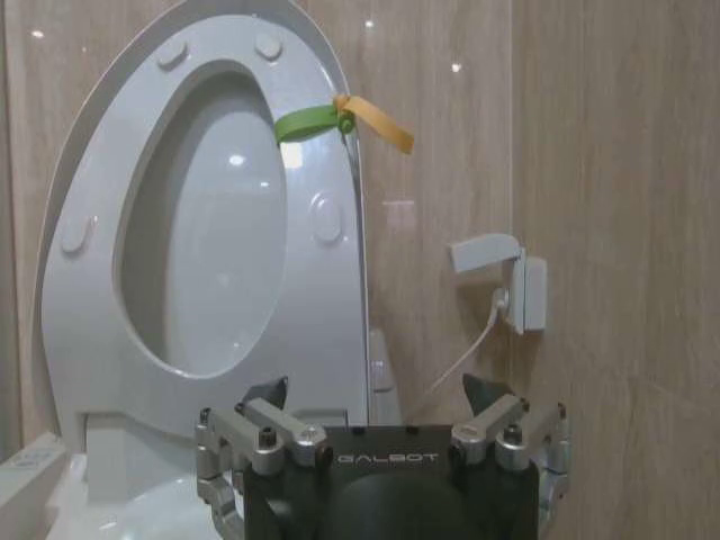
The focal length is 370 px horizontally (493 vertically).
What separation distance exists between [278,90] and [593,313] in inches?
18.56

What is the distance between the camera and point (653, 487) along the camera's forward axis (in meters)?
0.387

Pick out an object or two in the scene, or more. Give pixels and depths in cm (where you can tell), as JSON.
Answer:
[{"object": "toilet lid", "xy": [336, 218], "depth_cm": 41.5}, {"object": "white cable", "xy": [467, 349]}, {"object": "wall socket", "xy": [521, 288], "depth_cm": 63.3}, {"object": "strap", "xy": [336, 119], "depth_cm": 44.1}, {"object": "seat ring", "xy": [101, 304]}]

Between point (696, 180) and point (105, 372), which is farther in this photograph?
point (105, 372)

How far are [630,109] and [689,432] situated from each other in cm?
26.1

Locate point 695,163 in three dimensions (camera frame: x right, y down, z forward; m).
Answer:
(0.302, -0.074, 0.331)

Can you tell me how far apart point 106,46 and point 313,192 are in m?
0.691

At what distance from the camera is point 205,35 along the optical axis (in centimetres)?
49.5

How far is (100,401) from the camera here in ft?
1.427

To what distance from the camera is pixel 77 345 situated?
0.423 metres

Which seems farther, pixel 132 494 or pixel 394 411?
pixel 394 411

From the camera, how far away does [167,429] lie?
1.422ft

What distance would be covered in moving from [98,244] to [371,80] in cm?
55.1

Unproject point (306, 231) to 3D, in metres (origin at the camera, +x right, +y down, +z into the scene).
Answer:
(-0.064, -0.036, 0.416)

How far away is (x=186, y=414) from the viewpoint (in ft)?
1.401

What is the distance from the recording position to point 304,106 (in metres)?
0.454

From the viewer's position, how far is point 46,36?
805 millimetres

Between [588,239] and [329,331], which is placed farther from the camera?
[588,239]
